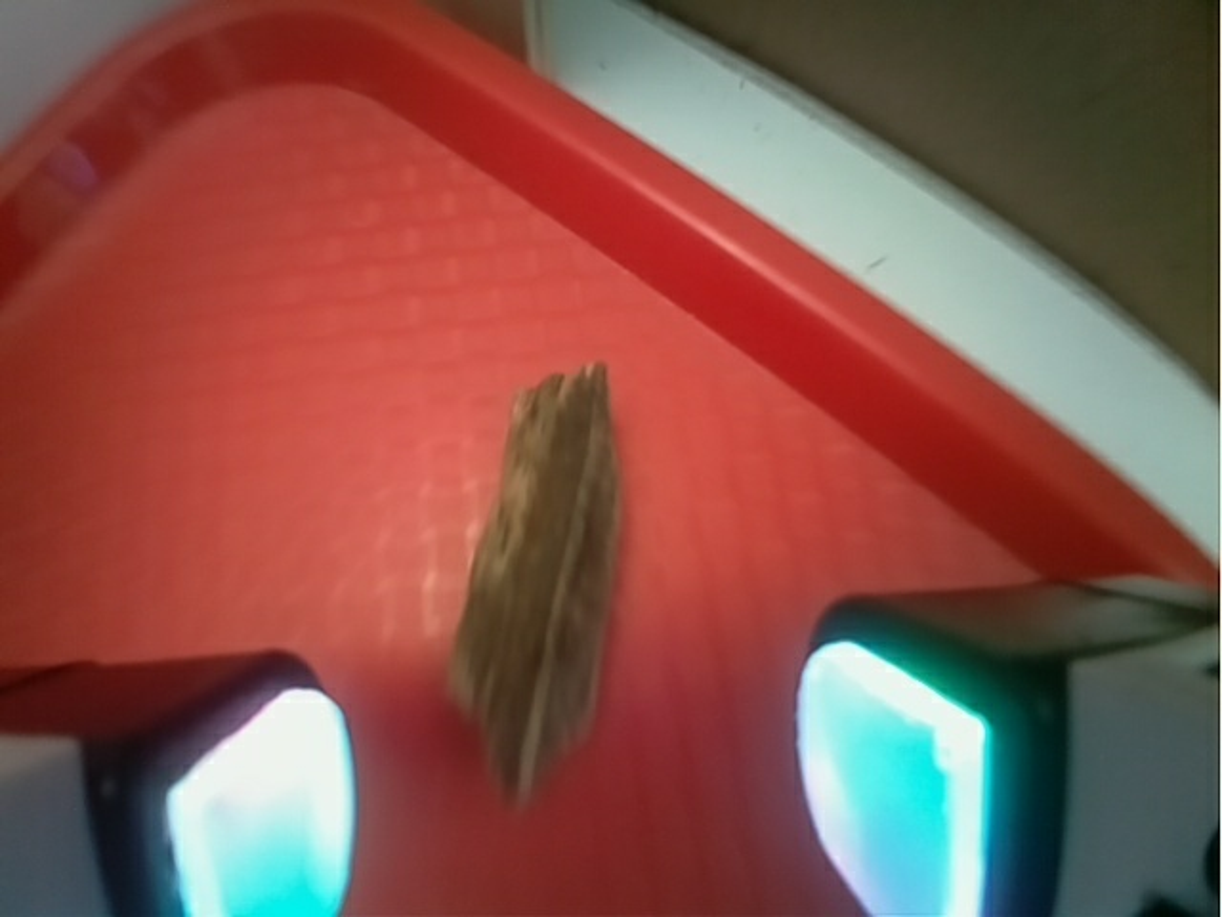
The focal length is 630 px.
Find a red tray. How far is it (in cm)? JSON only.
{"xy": [302, 230], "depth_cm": 12.9}
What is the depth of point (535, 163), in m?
0.122
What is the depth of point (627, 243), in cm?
12.2
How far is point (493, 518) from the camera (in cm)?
11.0
